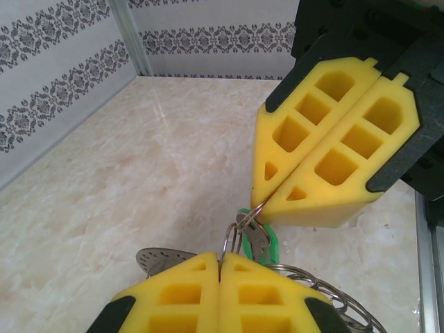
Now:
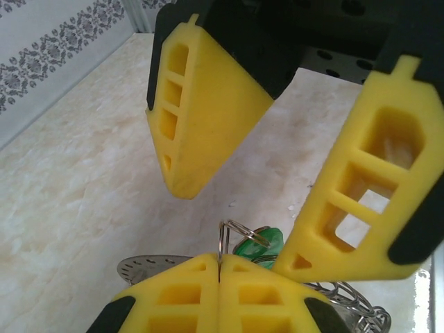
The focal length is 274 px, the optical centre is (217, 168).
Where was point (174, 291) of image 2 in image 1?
on the gripper
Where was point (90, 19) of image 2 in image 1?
[97, 64]
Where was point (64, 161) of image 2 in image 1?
[67, 198]
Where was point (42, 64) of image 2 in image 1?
[51, 105]
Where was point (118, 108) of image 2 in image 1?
[120, 146]
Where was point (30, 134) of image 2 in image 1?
[36, 171]
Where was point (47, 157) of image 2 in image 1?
[51, 193]
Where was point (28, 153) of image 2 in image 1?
[33, 190]
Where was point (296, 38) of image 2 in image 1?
moved
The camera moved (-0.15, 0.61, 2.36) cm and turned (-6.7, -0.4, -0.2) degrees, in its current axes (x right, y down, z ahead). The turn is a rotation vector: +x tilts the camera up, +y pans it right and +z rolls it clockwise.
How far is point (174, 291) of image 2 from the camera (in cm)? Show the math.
Same point in image 1: it moves with the camera, so can't triangulate
Depth ≈ 7.3 cm
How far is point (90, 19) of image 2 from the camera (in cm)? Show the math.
Same point in image 1: (97, 64)
Lens distortion: small
Corrected for the turn = (97, 64) rotated by (6.7, 0.4, 0.2) degrees = (93, 25)
Disparity in y = 25 − 19 = 6 px, too small to triangulate
Depth ≈ 69.3 cm
